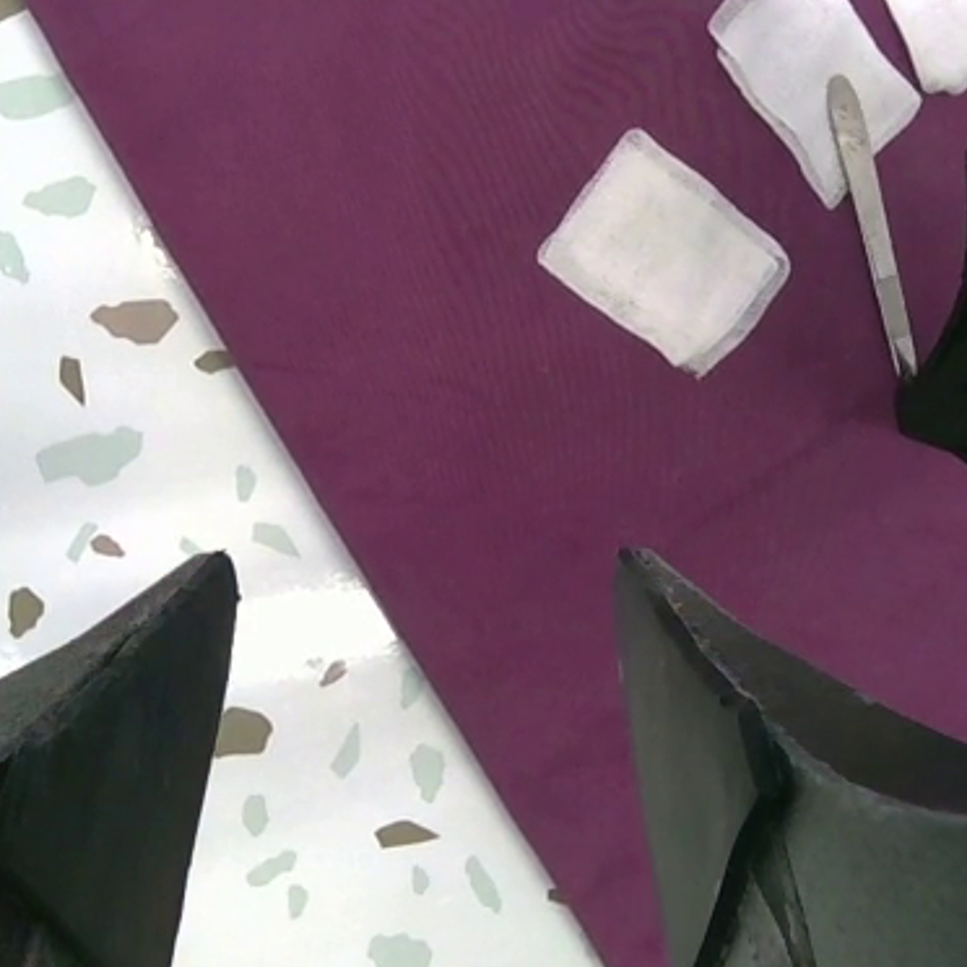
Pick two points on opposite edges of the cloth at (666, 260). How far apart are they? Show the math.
Actual size ≈ 5.2 cm
Opposite edges: (619, 323), (718, 192)
Size in pixels = √((718 − 619)² + (323 − 192)²) = 164 px
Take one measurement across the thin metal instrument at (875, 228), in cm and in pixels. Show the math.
Actual size ≈ 10.1 cm
Opposite edges: (835, 76), (914, 375)
Size in pixels = √((914 − 835)² + (375 − 76)²) = 309 px
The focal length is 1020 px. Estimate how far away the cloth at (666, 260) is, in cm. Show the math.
Depth = focal length × actual size / size in pixels = 1020 × 5.2 / 164 = 32.3 cm
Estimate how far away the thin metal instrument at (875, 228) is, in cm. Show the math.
Depth = focal length × actual size / size in pixels = 1020 × 10.1 / 309 = 33.3 cm
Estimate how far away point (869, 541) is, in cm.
33.5
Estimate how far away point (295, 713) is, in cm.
28.0
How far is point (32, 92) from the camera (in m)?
0.252
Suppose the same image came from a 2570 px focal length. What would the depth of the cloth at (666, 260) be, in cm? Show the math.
Depth = focal length × actual size / size in pixels = 2570 × 5.2 / 164 = 81.5 cm
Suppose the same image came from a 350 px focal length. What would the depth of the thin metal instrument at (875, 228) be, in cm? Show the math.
Depth = focal length × actual size / size in pixels = 350 × 10.1 / 309 = 11.4 cm
